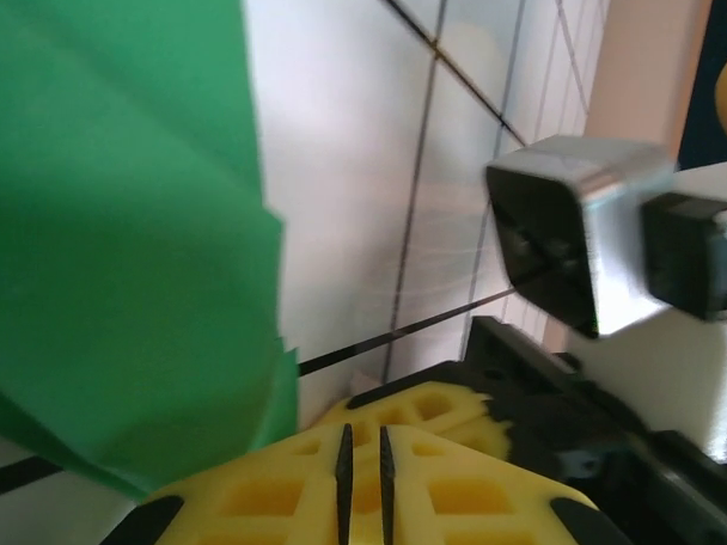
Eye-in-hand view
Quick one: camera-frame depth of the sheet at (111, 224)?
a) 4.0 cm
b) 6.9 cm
b) 6.9 cm
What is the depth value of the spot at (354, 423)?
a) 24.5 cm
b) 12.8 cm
b) 12.8 cm
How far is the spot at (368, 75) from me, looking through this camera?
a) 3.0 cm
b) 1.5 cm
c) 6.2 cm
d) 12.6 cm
d) 12.6 cm
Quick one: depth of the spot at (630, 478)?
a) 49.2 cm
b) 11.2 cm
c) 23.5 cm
b) 11.2 cm
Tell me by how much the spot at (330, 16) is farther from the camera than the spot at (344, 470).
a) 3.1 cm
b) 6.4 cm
a) 3.1 cm
